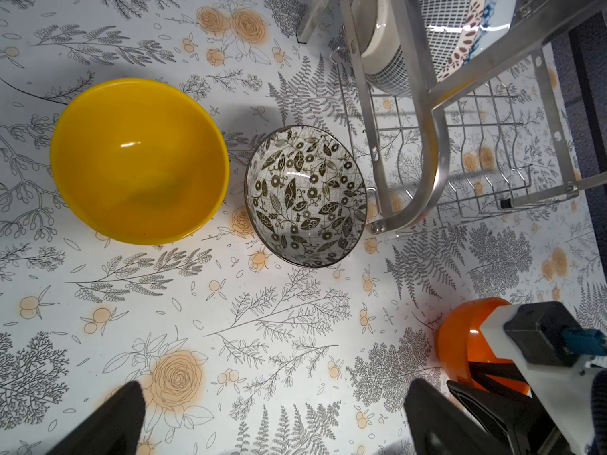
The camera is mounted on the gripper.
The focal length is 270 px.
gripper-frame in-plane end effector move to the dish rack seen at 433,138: 4in to the right; 2in up.
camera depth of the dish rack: 7in.
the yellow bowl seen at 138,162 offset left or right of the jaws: 4in to the left.
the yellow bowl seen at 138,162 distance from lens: 9in.
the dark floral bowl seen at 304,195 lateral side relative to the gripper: Right.
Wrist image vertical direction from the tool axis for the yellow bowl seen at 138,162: Up.
